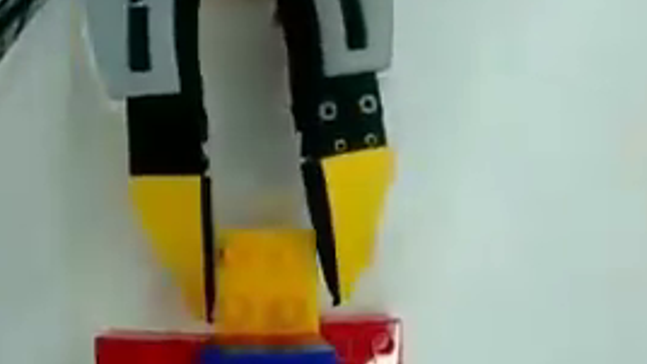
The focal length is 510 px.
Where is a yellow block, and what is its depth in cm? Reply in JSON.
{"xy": [266, 281], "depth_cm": 14.8}
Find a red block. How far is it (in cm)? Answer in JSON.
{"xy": [133, 362], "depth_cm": 14.9}
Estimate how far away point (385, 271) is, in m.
0.192
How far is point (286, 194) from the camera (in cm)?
19.8
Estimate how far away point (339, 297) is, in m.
0.152
